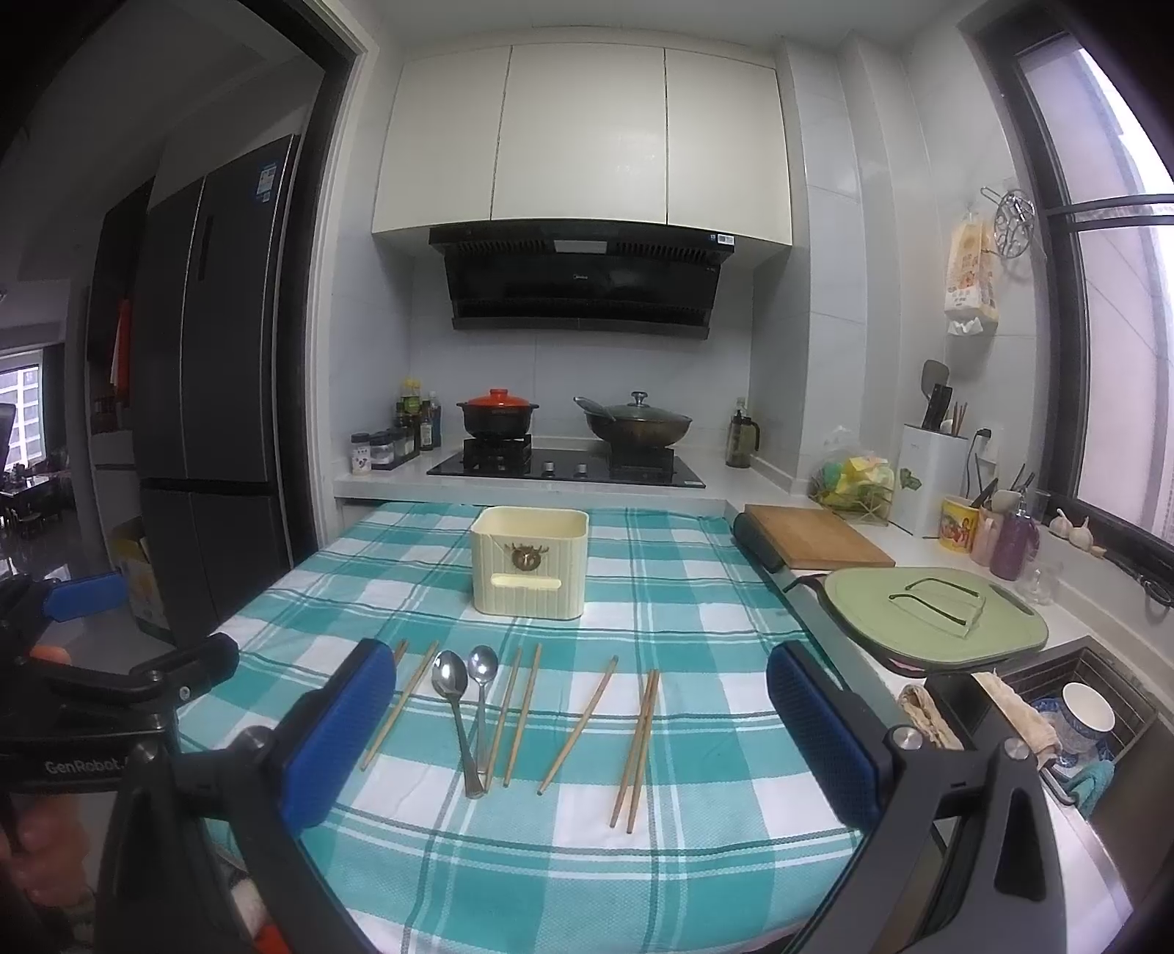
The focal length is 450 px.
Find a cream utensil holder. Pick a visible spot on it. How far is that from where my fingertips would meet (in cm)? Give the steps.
Where the fingertips would meet: at (582, 632), depth ≈ 12.9 cm
Cream utensil holder: at (527, 551), depth ≈ 59.9 cm
Forward = object depth − fingertip depth = 59.9 − 12.9 = 47.0 cm
Right of the fingertips ≈ -6.9 cm
Down from the fingertips ≈ 2.2 cm
Straight-line distance = √(forward² + right² + down²) = √(47.0² + (-6.9)² + 2.2²) = 47.6 cm
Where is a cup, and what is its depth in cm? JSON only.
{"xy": [960, 518], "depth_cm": 72.8}
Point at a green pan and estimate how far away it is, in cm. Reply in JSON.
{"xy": [923, 621], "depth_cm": 45.8}
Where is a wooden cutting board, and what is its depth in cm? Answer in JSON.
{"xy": [808, 538], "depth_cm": 75.3}
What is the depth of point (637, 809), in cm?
31.9
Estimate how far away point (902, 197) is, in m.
0.74
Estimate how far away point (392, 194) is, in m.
1.05
